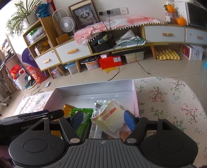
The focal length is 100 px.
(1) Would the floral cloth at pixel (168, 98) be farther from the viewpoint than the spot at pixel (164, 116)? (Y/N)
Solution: Y
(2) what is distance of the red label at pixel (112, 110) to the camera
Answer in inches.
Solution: 8 in
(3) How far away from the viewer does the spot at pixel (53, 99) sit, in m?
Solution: 0.28 m
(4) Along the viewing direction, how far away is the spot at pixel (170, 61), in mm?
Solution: 819 mm
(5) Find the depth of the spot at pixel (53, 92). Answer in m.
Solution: 0.29 m
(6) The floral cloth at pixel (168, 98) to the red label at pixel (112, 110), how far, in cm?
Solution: 15 cm
